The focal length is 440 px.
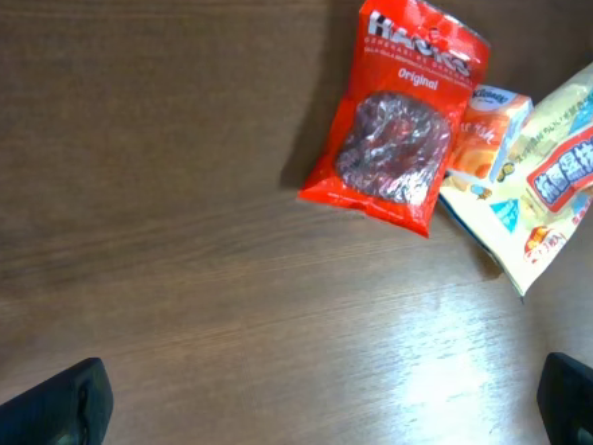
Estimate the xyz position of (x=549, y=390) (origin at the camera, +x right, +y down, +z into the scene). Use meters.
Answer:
(0.054, 0.036, 0.088)

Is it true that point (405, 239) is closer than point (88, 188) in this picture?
No

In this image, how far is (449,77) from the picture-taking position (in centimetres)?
31.4

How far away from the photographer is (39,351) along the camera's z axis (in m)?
0.316

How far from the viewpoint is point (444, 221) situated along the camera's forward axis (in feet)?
1.234

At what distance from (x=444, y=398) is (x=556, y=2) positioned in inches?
14.84

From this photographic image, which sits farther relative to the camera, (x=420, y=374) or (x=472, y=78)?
(x=420, y=374)

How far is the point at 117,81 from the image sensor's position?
0.301m

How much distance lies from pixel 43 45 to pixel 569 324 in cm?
51.5

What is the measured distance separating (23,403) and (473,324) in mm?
396

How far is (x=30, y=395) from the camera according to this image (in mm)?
78

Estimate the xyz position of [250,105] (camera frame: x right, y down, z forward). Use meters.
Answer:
(-0.033, -0.086, 0.323)

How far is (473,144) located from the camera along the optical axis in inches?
12.51

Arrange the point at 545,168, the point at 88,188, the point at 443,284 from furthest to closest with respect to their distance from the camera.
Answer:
the point at 443,284, the point at 545,168, the point at 88,188

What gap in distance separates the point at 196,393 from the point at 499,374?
28.9cm

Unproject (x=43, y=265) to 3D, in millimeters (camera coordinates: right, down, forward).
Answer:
(-171, 29, 308)

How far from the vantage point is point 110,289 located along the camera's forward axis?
32.1 centimetres

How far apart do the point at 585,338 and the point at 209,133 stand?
431 millimetres

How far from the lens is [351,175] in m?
0.317

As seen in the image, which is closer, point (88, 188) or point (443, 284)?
point (88, 188)

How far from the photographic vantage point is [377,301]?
37.3cm

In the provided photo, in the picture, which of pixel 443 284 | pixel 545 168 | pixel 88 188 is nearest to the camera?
pixel 88 188

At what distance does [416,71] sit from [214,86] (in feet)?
0.472
